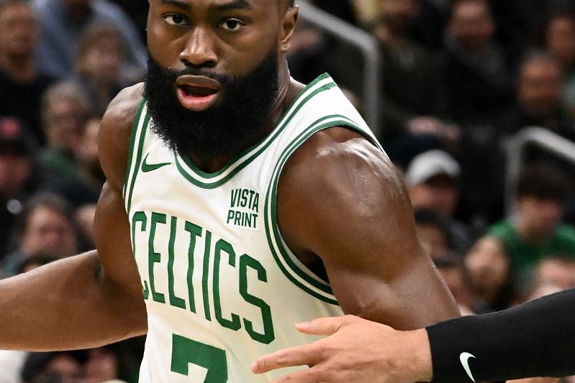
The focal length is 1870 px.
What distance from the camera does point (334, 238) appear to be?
3883 millimetres

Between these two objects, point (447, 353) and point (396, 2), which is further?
point (396, 2)

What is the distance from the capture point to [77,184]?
32.2 ft

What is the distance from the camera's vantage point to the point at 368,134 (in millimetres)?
4112

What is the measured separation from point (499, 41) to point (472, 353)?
1005 cm

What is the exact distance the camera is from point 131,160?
4.33 m

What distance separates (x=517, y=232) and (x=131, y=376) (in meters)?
2.92

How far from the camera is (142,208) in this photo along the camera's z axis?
13.9 ft

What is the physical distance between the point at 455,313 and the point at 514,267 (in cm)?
647

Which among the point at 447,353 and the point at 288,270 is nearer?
the point at 447,353

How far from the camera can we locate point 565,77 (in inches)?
499

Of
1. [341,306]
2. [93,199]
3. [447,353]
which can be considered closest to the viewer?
[447,353]

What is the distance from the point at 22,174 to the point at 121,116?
5591mm

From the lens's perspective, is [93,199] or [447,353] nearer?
[447,353]

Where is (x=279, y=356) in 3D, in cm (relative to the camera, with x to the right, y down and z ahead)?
(-1, 29, 329)

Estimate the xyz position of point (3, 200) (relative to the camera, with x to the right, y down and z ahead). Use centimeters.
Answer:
(-146, 5, 970)

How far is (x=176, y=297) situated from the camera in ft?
13.5

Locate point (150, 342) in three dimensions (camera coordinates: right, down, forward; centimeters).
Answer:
(-32, 35, 431)

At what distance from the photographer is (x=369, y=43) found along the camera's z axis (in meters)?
11.5

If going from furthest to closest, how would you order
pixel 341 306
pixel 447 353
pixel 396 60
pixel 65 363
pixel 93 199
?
pixel 396 60 > pixel 93 199 > pixel 65 363 > pixel 341 306 > pixel 447 353

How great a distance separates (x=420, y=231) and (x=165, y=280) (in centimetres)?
585

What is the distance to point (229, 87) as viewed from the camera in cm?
405

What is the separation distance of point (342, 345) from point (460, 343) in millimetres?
214
